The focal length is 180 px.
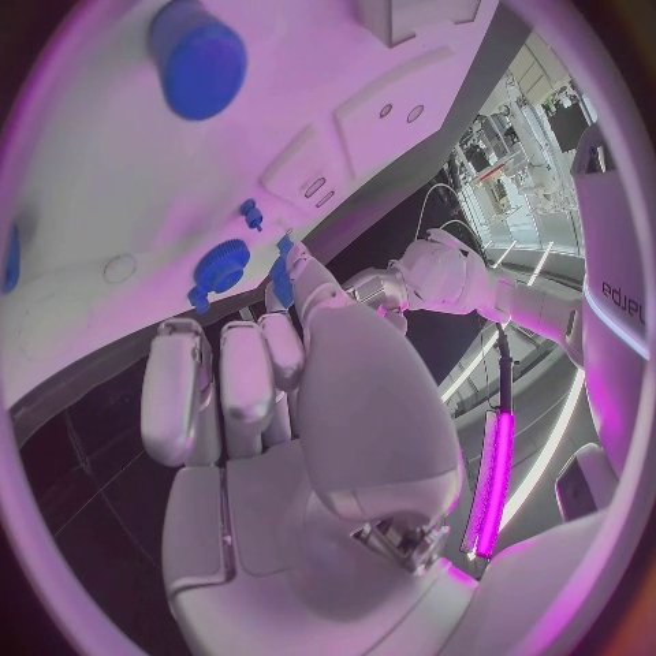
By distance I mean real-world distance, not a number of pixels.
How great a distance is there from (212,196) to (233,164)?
0.02m

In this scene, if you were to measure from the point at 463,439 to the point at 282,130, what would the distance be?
11.224 feet

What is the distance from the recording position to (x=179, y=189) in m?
0.07

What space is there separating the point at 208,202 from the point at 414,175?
0.45 metres

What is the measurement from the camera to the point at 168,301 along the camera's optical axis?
0.15 metres

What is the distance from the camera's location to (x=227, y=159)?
0.269 feet

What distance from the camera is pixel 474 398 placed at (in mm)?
2517

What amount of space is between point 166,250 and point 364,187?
27.8cm

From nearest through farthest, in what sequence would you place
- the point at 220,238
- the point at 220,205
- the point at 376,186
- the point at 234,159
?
the point at 234,159 → the point at 220,205 → the point at 220,238 → the point at 376,186

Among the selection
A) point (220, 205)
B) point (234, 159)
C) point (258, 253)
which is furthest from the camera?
point (258, 253)

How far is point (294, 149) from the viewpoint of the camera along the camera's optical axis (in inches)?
4.17

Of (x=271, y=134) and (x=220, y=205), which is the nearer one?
(x=271, y=134)

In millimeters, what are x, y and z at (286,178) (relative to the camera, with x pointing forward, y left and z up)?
(123, 28, 92)

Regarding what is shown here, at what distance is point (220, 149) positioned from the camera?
0.07 meters

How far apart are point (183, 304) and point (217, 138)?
164mm

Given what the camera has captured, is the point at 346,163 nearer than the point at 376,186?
Yes

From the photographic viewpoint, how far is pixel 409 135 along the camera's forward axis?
0.509 feet

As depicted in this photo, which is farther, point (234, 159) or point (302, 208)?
point (302, 208)

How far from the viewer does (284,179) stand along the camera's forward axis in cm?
12.3

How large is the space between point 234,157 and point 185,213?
0.04 meters

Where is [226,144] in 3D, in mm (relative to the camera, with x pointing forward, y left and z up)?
(73, 53, 81)

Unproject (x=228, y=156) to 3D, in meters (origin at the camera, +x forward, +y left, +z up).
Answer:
(0.081, 0.055, 0.080)

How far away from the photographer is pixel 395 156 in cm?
19.2
